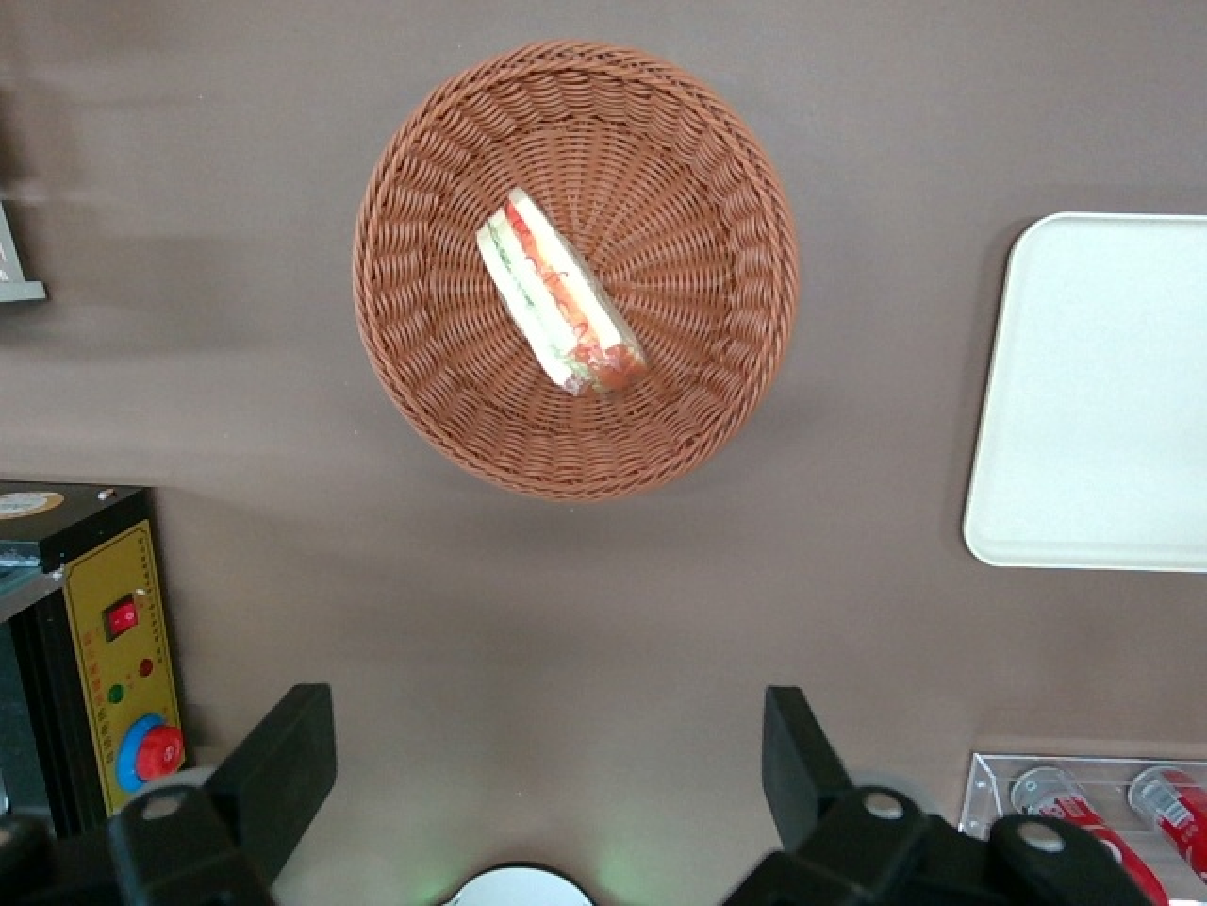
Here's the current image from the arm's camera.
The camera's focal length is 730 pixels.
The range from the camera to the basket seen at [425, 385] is 52.2 centimeters.
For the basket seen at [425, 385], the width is 29.0 centimeters.
